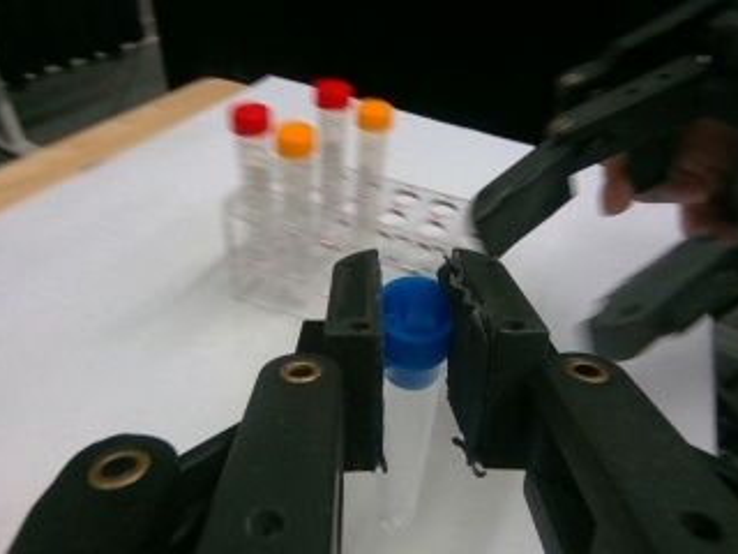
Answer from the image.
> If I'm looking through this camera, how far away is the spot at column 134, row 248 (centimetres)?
36 cm.
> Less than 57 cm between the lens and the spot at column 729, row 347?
No.
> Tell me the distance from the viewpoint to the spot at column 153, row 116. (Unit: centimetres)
56 cm.
